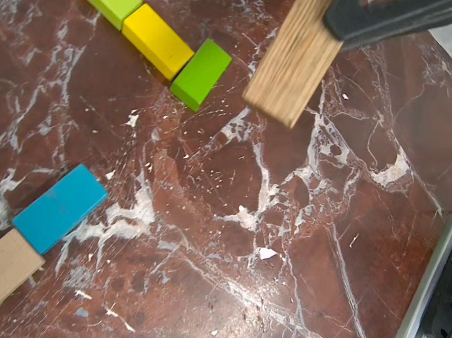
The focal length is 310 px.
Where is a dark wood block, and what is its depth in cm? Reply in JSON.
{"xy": [291, 56], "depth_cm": 14.7}
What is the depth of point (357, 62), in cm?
36.5
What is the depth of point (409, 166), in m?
0.35
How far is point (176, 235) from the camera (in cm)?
25.3
